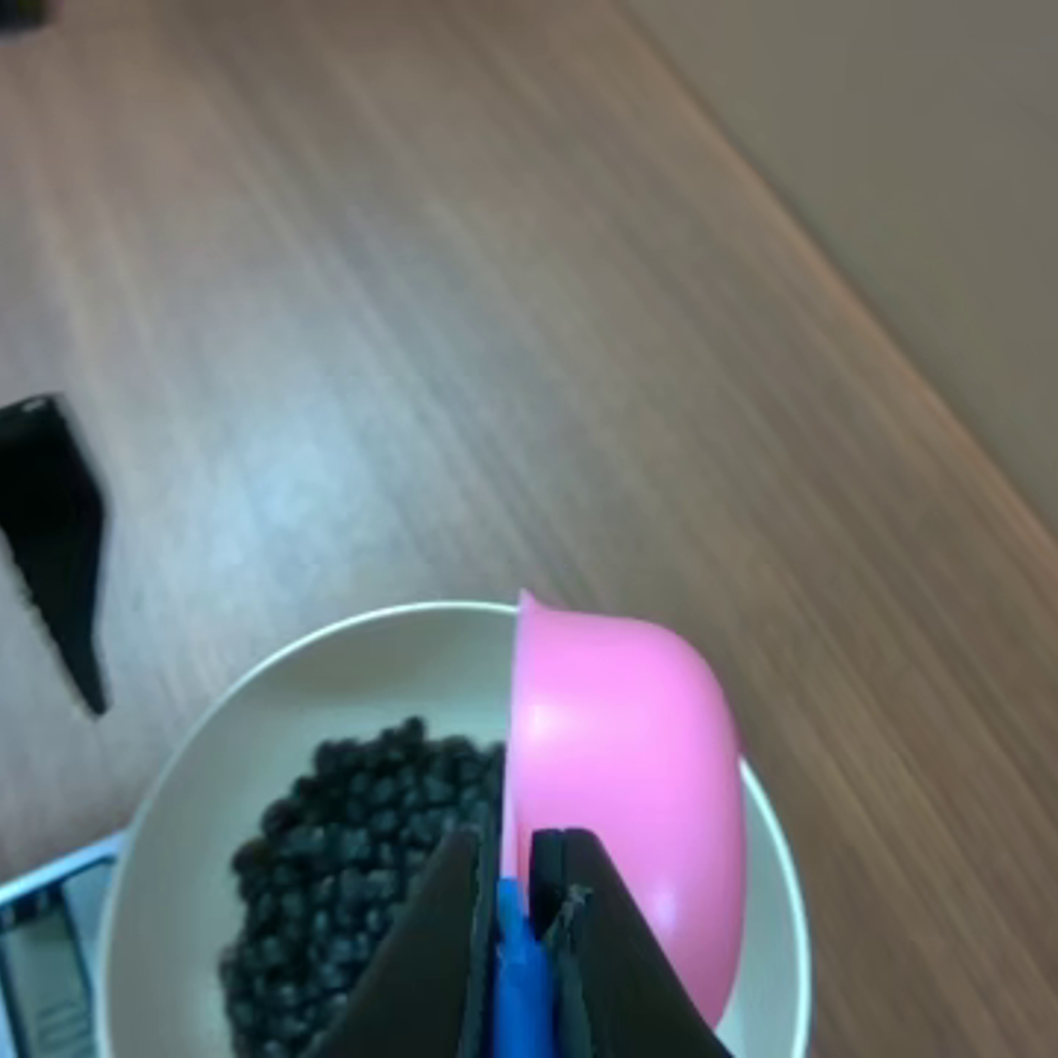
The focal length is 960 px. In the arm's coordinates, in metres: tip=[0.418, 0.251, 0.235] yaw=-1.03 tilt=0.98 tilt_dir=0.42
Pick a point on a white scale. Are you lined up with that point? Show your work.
White scale: at (10, 950)
Where the gripper would land if lowered vertically: (384, 1028)
Offset right in the picture ≈ -0.113 m
Offset up in the picture ≈ 0.015 m
Picture right, in the arm's axes = (cos(yaw), sin(yaw)) = (cos(-1.03), sin(-1.03)) = (0.515, -0.857)
Picture up, in the arm's axes = (-sin(yaw), cos(yaw)) = (0.857, 0.515)
Move = offset right × picture right + offset up × picture up = -0.113 × (0.515, -0.857) + 0.015 × (0.857, 0.515) = (-0.045, 0.105) m
New position = tip + move = (0.418, 0.251) + (-0.045, 0.105) = (0.373, 0.356) m
Distance to move = √((-0.045)² + 0.105²) = 0.114 m
Lined up (within 0.02 m)? 0.114 ≥ 0.02, so no
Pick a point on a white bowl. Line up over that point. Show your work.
White bowl: at (401, 662)
Where the gripper would land if lowered vertically: (384, 1028)
Offset right in the picture ≈ -0.008 m
Offset up in the picture ≈ 0.090 m
Picture right, in the arm's axes = (cos(yaw), sin(yaw)) = (cos(-1.03), sin(-1.03)) = (0.515, -0.857)
Picture up, in the arm's axes = (-sin(yaw), cos(yaw)) = (0.857, 0.515)
Move = offset right × picture right + offset up × picture up = -0.008 × (0.515, -0.857) + 0.090 × (0.857, 0.515) = (0.073, 0.053) m
New position = tip + move = (0.418, 0.251) + (0.073, 0.053) = (0.491, 0.304) m
Distance to move = √(0.073² + 0.053²) = 0.090 m
Lined up before the move (within 0.02 m)? 0.090 ≥ 0.02, so no
